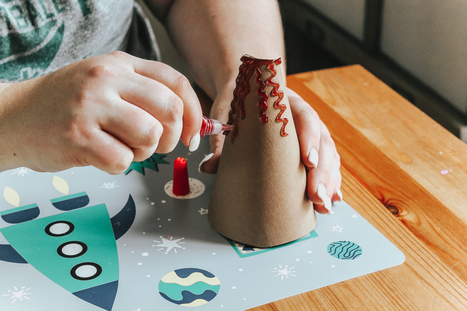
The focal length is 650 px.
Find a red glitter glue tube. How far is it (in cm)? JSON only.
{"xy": [213, 127], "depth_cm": 47.9}
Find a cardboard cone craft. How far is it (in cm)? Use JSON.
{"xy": [261, 164], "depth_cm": 47.5}
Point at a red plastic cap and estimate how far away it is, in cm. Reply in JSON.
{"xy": [180, 177], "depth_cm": 53.7}
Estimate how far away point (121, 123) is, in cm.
42.1
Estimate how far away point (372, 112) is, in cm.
66.1
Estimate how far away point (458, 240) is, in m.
0.497
